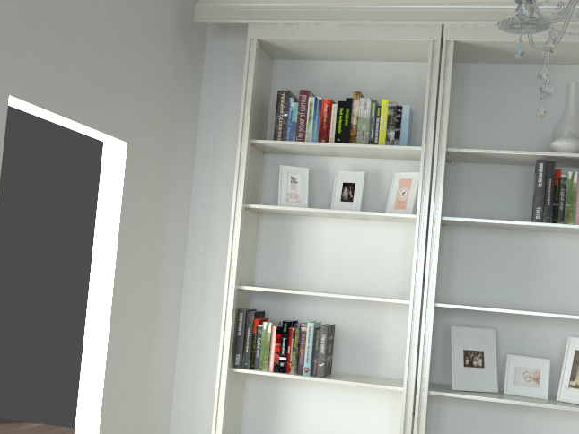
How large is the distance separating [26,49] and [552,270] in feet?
8.55

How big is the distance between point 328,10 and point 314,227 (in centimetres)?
111

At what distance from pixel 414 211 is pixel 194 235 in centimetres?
121

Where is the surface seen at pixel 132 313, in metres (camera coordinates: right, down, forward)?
(-0.75, 0.46, 3.79)

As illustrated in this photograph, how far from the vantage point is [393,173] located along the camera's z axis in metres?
4.14

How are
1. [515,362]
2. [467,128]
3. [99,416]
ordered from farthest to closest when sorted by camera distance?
1. [467,128]
2. [515,362]
3. [99,416]

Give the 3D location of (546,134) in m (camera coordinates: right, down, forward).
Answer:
(1.28, -0.42, 3.96)

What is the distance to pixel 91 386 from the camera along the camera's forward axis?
357 centimetres

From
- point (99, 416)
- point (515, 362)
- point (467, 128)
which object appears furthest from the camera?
point (467, 128)

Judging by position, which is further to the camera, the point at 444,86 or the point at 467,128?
the point at 467,128

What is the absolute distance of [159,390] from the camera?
4.15 meters

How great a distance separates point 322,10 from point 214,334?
5.87 ft

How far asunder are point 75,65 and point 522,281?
2.33 m

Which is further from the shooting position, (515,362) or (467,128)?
(467,128)

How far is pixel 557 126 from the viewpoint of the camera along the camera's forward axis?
3859 mm

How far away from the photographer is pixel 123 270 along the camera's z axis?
367 cm

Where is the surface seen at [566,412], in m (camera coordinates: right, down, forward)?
(1.34, 0.95, 3.82)

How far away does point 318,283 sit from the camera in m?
4.19

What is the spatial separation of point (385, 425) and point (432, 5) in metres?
2.09

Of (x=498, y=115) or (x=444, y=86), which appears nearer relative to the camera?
(x=444, y=86)

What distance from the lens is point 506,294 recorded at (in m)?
3.94

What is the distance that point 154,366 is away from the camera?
408cm

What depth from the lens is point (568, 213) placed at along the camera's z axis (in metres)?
3.58
